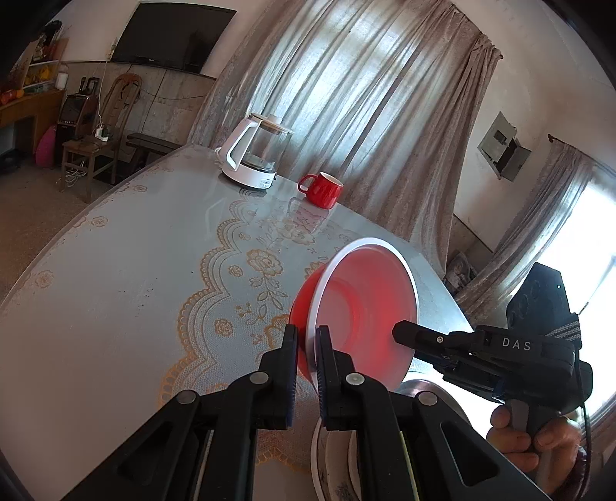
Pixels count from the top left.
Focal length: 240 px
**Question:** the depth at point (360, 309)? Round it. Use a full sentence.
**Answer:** The distance between the camera and point (360, 309) comes out to 0.19 m.

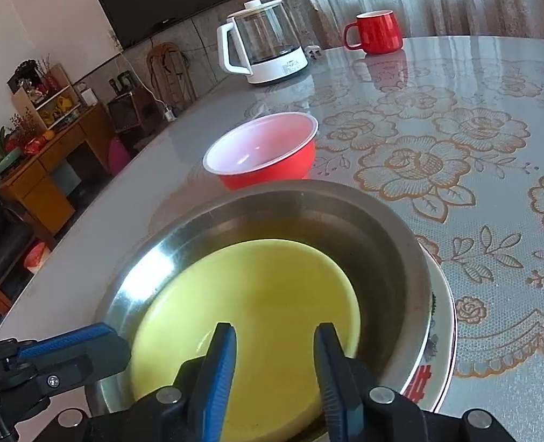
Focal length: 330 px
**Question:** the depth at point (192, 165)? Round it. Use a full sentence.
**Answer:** The distance between the camera and point (192, 165) comes out to 0.46 m.

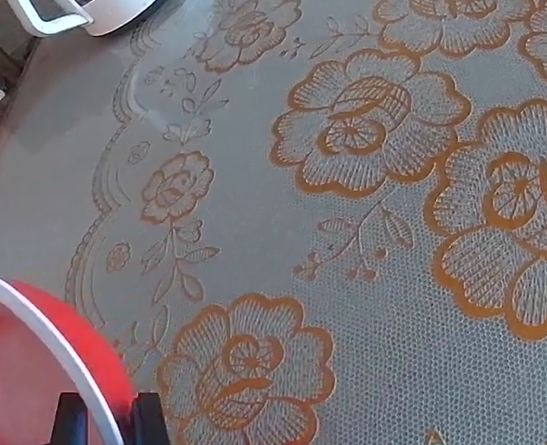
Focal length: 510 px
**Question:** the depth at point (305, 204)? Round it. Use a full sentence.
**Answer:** The distance between the camera and point (305, 204) comes out to 0.26 m.

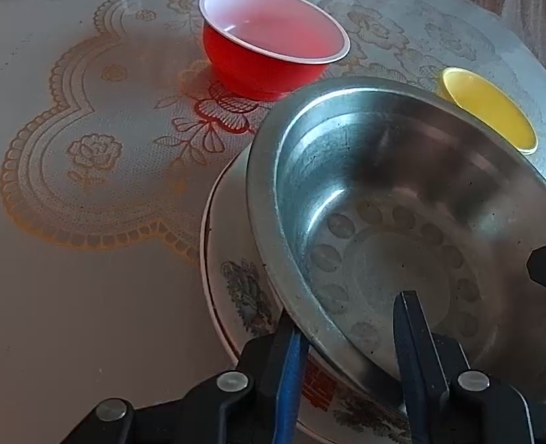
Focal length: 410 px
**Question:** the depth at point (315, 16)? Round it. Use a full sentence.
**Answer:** The distance between the camera and point (315, 16) comes out to 0.30 m.

